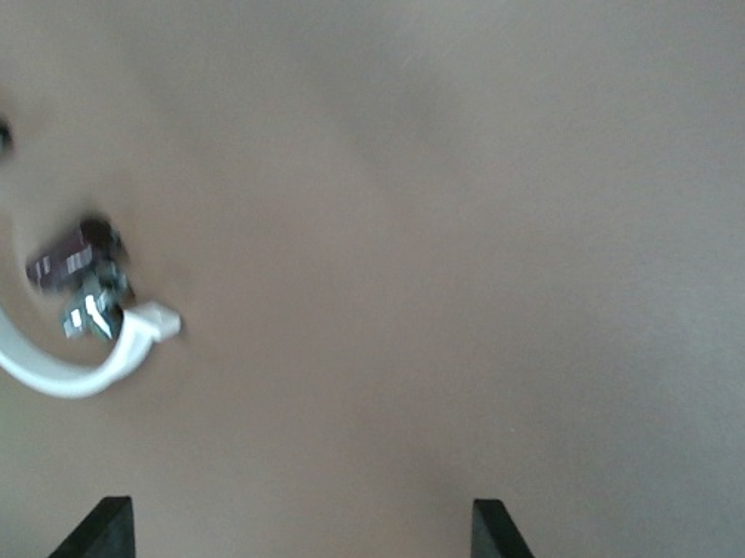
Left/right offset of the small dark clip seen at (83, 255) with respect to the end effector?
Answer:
Something like 14.8 centimetres to the left.
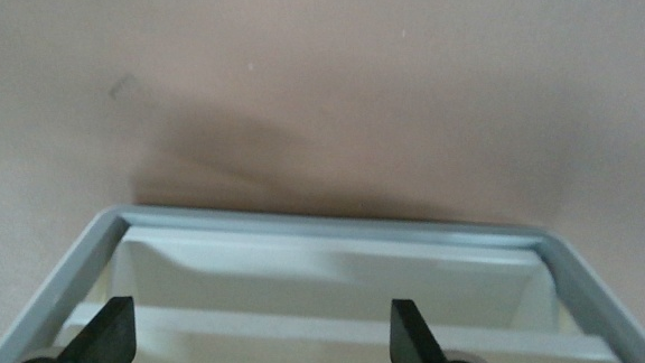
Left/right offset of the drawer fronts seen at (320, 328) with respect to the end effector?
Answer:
Something like 2.4 centimetres to the right.
